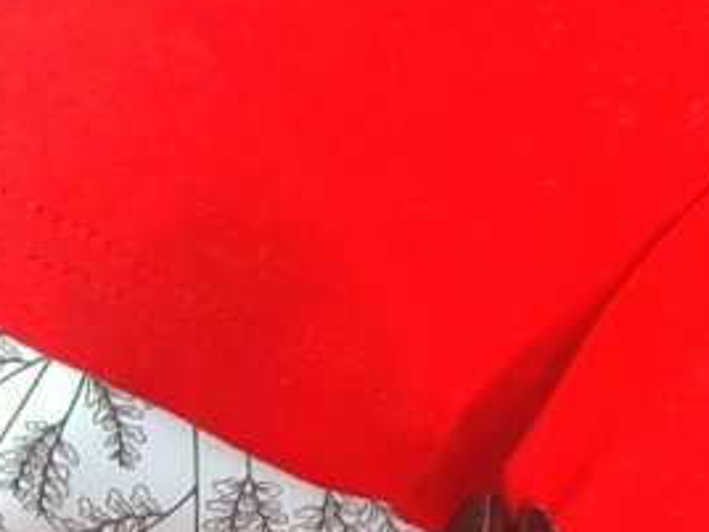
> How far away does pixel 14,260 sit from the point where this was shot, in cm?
14.8 cm, roughly.
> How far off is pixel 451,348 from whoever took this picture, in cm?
Looks like 15.1 cm.
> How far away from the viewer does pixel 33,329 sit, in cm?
Around 15.3 cm.
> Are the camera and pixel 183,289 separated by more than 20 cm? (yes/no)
no
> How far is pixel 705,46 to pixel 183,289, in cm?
That's roughly 7.7 cm.
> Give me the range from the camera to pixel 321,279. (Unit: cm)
Pixel 321,279 sits about 14.8 cm away.
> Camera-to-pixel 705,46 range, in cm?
13.4 cm, roughly.
